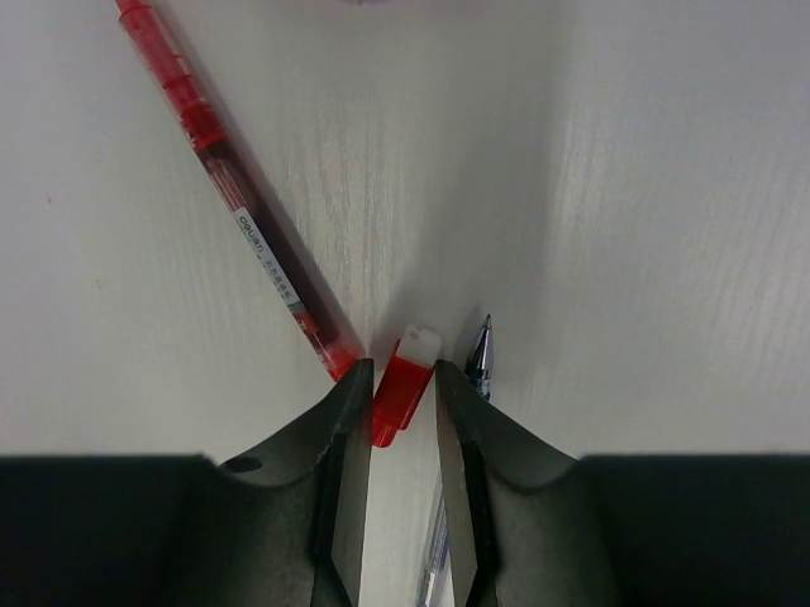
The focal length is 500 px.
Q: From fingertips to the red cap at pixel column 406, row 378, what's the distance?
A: Approximately 2 millimeters.
